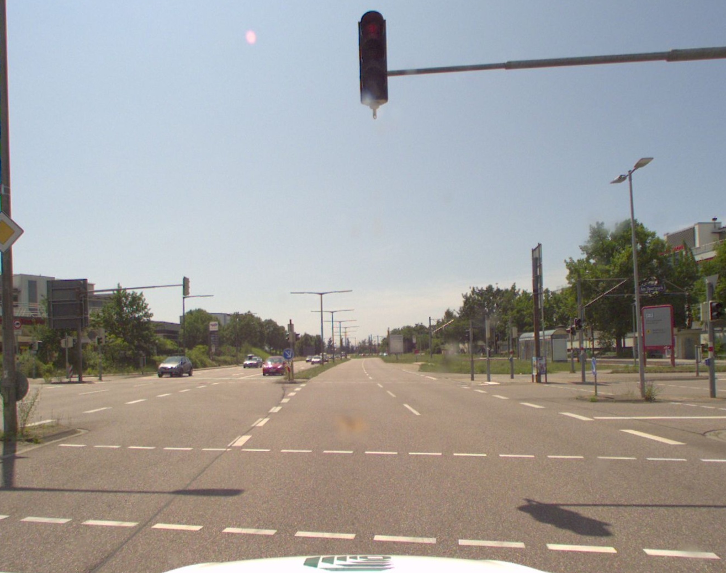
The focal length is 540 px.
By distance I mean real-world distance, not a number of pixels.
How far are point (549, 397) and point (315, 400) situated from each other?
8066mm

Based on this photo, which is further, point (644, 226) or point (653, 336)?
point (644, 226)

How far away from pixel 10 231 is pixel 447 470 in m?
9.11

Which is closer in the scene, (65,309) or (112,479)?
(112,479)

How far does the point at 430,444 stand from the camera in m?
8.81

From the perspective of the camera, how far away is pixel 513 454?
7900mm

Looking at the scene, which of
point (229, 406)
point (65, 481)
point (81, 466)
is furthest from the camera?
point (229, 406)

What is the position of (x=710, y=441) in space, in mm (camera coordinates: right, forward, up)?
(5749, 8933, -2579)

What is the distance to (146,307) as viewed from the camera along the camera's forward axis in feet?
200

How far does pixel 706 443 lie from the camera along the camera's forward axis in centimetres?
879

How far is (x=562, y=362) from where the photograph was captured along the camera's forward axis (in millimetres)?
47660

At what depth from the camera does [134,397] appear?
19759 mm

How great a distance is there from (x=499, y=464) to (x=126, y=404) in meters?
13.9

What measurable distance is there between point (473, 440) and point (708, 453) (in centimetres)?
343

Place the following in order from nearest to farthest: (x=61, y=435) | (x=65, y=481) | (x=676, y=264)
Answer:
(x=65, y=481)
(x=61, y=435)
(x=676, y=264)

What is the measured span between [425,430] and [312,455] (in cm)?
320

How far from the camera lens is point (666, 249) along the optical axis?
206 feet

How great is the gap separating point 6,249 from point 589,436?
37.5ft

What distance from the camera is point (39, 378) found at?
44710mm

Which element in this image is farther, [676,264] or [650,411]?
[676,264]

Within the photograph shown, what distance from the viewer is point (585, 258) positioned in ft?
221

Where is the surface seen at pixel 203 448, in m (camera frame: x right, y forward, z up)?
(-2.72, 8.67, -2.71)

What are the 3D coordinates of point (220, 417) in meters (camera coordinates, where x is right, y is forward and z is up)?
(-3.64, 13.08, -3.28)
